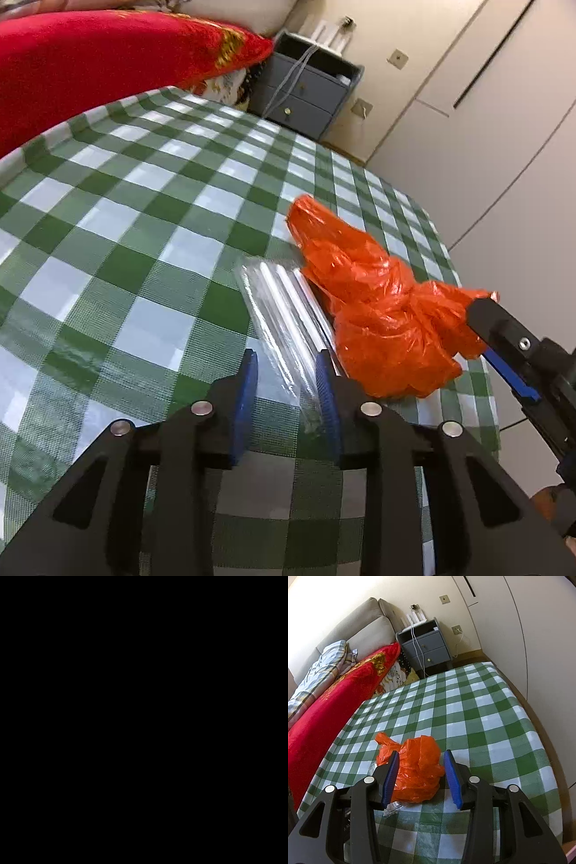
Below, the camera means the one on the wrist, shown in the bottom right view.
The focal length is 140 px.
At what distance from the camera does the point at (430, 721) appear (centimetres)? The camera is 26 centimetres from the point at (430, 721).
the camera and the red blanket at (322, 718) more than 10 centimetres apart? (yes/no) yes
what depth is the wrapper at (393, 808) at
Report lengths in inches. That's 6 inches.
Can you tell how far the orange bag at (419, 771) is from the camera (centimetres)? Around 12 centimetres.
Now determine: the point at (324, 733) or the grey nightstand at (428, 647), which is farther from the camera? The grey nightstand at (428, 647) lies farther out.
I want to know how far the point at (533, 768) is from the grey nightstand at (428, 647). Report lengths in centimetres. I get 102 centimetres.
